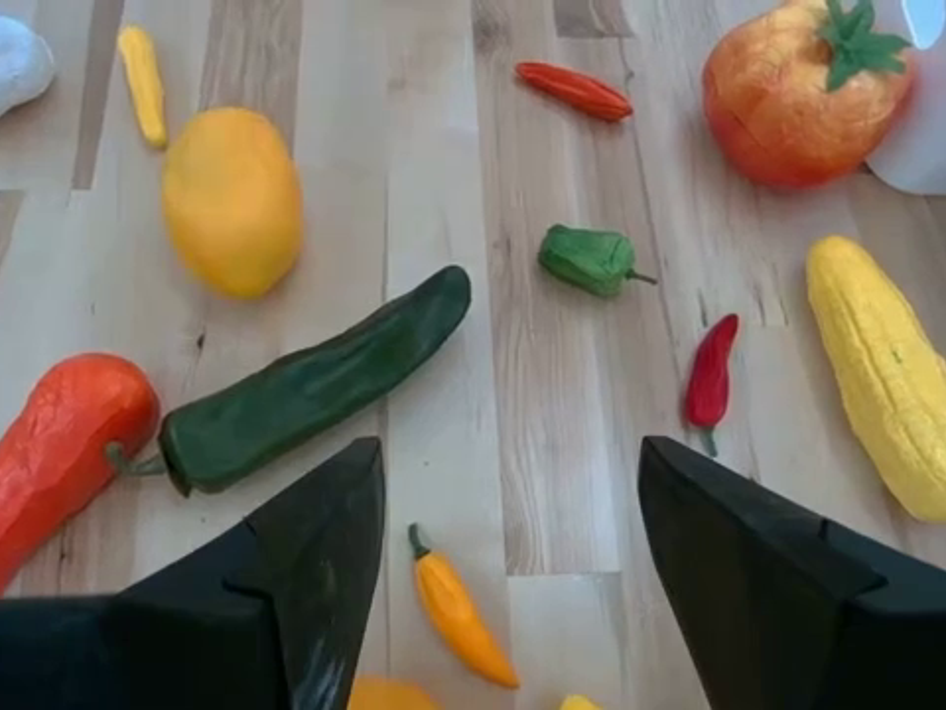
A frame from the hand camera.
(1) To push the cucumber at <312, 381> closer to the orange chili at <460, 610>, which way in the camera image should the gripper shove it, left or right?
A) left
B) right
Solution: B
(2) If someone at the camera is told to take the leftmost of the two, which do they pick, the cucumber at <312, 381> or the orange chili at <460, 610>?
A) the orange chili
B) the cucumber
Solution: B
